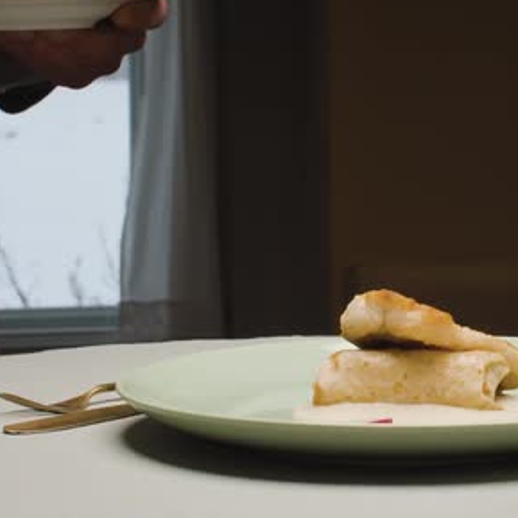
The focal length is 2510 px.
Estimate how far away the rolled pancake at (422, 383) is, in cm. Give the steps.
Edge pixels: (315, 375), (503, 380)
Physical size: about 11.1 cm
Size in the image = sqrt((503 - 315)^2 + (380 - 375)^2) = 188 px
Distance = focal length * physical size / size in the image = 2510 * 11.1 / 188 = 148.2 cm
